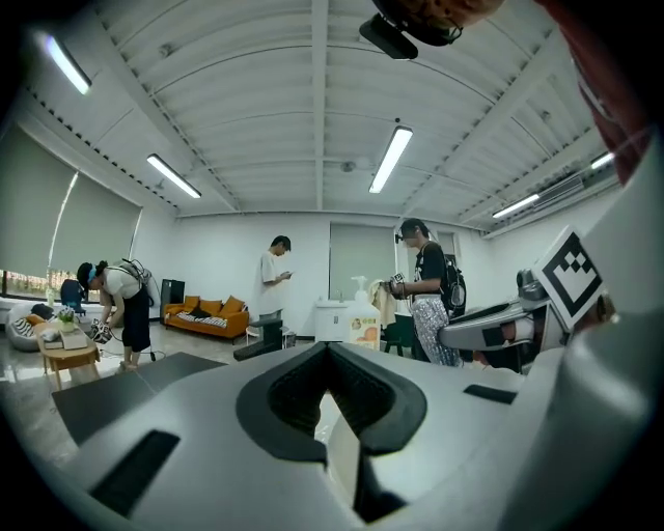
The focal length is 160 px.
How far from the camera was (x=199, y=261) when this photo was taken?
303.6 centimetres

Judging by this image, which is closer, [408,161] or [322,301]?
[408,161]

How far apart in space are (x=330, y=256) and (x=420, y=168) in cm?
234.8

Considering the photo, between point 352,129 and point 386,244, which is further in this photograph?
point 386,244

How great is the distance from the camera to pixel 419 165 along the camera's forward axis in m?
1.968

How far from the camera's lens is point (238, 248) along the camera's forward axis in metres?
3.149

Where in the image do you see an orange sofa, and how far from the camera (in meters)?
(206, 317), 2.456 meters

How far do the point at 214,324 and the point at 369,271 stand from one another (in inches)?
126.63

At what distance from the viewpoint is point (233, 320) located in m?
2.473

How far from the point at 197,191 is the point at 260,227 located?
1.466 m

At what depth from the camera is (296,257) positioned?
321.1cm

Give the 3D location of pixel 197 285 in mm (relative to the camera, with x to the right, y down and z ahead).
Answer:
(-2969, 458, 2956)

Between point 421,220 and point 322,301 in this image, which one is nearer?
point 322,301

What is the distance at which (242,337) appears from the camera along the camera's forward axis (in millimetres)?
2604

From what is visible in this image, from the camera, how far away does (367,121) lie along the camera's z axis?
4.536 feet

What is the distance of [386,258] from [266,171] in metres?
2.974

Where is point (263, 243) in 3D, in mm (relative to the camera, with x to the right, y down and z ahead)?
(-1395, -484, 3204)

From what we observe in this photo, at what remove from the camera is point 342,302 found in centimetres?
292.5
